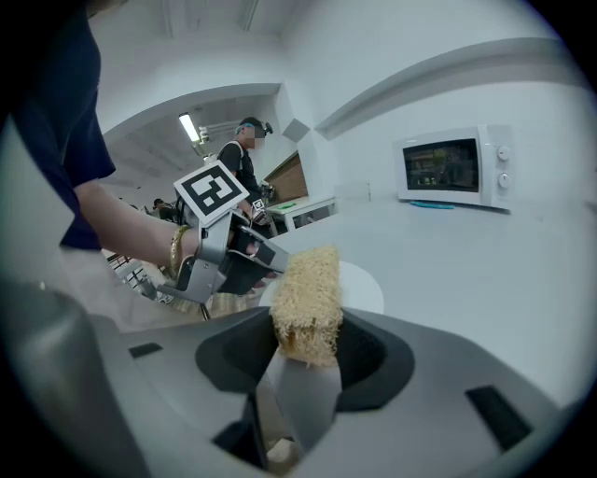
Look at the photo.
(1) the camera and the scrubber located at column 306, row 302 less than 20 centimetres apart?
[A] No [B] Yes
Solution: [B]
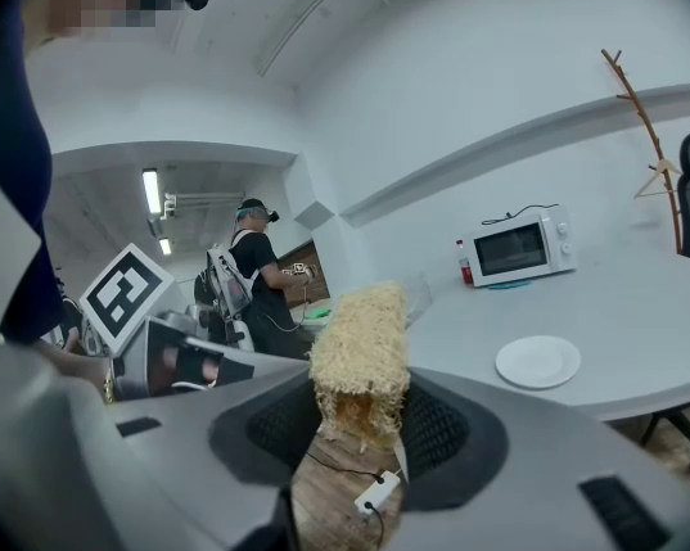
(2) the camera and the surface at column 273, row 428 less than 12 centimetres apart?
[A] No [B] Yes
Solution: [B]
